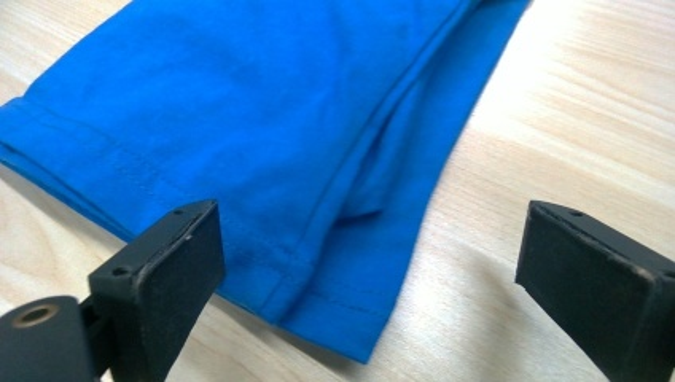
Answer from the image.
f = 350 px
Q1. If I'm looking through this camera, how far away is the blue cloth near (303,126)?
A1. 12.0 centimetres.

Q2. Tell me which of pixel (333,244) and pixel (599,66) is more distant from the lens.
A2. Pixel (599,66).

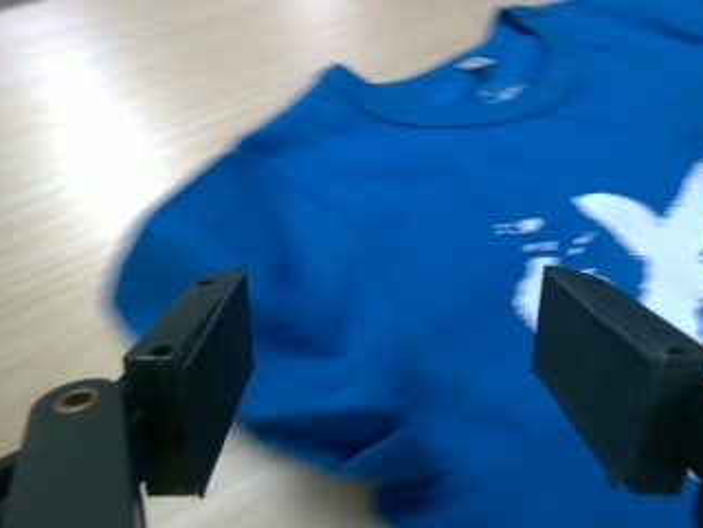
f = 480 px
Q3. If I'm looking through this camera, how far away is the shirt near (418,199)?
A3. 20.2 centimetres.

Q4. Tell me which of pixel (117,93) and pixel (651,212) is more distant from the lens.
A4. Pixel (117,93).

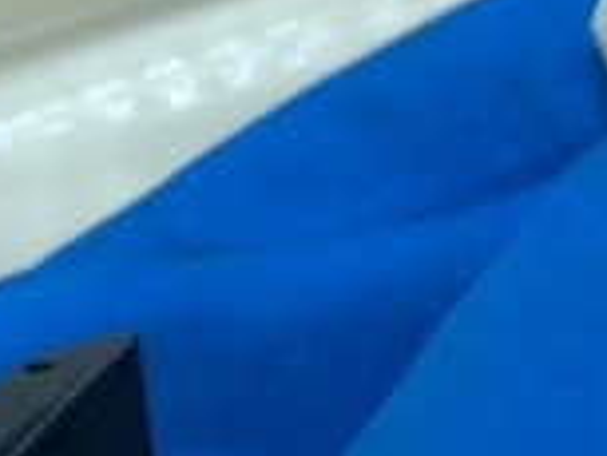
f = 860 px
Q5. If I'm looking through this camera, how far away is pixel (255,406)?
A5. 12.9 centimetres.

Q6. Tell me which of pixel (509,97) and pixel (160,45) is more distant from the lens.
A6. Pixel (160,45).

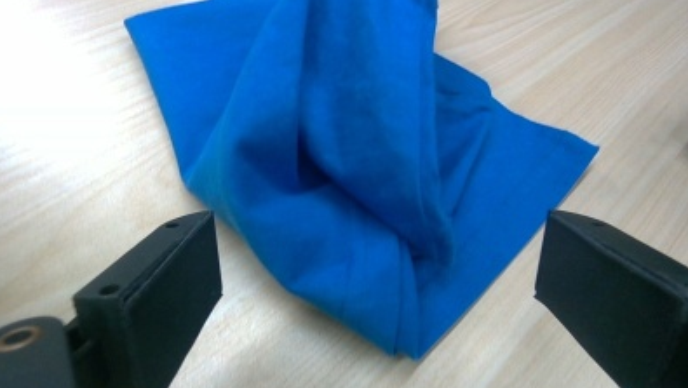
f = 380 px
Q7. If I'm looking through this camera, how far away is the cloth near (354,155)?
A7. 13.7 centimetres.

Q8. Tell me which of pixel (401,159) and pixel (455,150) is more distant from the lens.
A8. Pixel (455,150).

